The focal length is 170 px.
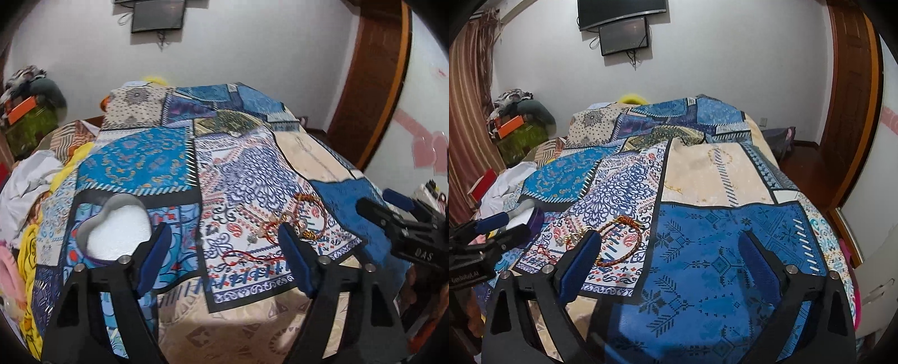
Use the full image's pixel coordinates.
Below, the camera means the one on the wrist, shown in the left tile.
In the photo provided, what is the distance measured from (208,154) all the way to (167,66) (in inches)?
50.02

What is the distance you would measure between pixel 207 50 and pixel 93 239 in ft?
4.872

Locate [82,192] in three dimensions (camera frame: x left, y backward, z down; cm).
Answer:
(22.4, -20.3, 1.9)

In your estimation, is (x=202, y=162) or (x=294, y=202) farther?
(x=202, y=162)

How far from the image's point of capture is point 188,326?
9.3cm

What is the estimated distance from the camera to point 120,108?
48.5 cm

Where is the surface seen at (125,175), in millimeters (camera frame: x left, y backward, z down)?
(168, -255, -9)

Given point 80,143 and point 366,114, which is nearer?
point 80,143

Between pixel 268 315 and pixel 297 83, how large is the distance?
193.9cm

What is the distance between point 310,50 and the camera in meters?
1.217

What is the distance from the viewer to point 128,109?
0.490 metres

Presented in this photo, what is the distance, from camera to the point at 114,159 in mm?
265

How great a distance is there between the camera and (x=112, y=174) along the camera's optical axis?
0.242 metres

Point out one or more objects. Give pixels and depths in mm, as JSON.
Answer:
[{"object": "heart-shaped box", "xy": [118, 224], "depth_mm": 171}, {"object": "patchwork quilt", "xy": [140, 165], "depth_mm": 276}]

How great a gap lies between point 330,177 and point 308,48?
1743 mm

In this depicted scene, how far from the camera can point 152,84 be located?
63.7cm

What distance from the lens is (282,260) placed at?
14.3 centimetres

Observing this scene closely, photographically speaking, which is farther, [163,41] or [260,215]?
[163,41]
